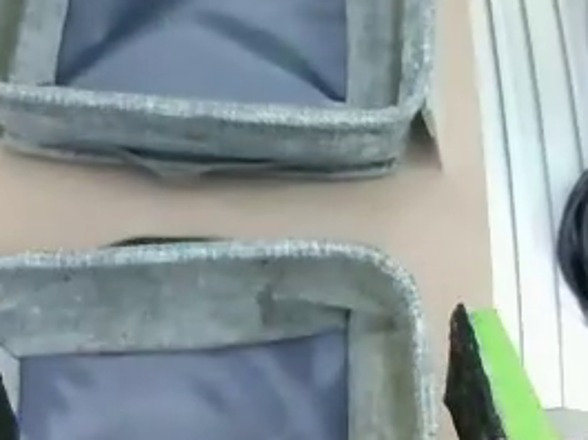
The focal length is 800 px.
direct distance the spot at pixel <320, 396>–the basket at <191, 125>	14.7 centimeters
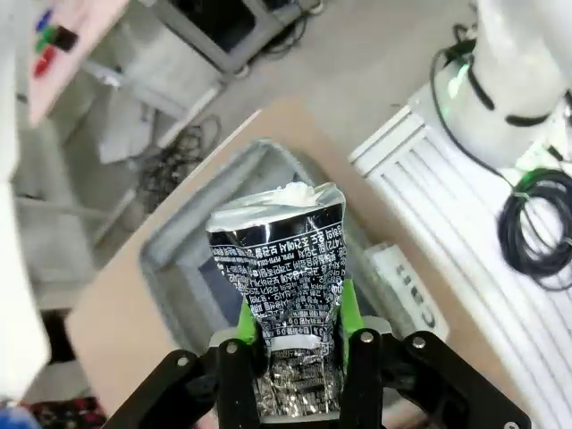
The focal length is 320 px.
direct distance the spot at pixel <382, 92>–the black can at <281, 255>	126.4 centimeters
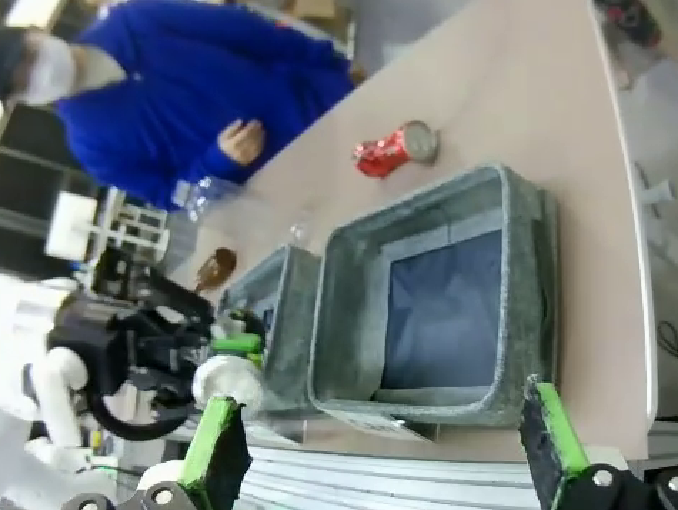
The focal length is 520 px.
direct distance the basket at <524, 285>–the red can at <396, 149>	29.2 centimeters
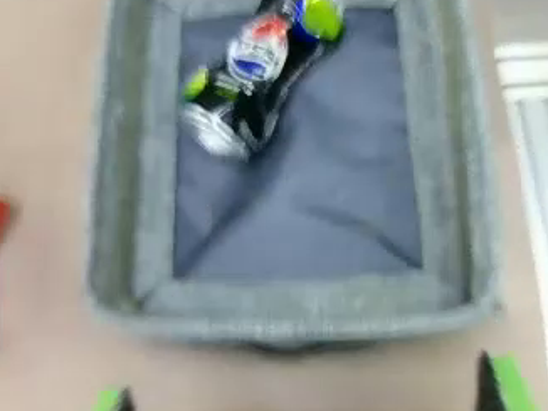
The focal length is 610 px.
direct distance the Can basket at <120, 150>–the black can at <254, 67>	10.0 centimeters
